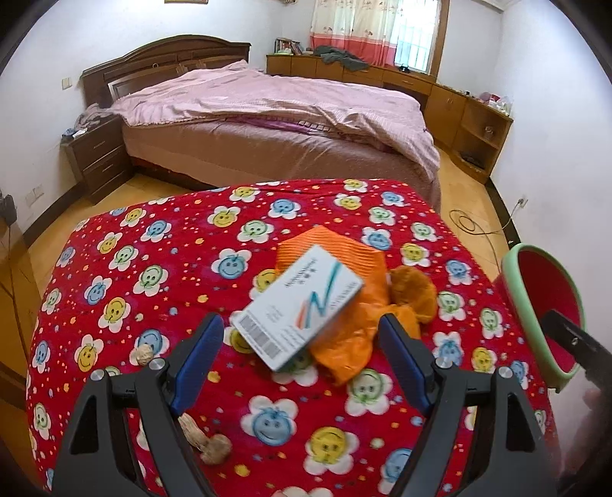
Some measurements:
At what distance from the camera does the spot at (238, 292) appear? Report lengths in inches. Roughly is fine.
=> roughly 8in
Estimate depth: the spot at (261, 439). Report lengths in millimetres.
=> roughly 118mm
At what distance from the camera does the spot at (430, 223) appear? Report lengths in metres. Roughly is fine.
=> roughly 0.29m
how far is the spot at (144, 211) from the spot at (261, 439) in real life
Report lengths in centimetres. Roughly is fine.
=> roughly 30cm
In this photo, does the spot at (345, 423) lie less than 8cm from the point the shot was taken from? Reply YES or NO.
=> NO
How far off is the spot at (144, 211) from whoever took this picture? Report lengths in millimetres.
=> roughly 265mm
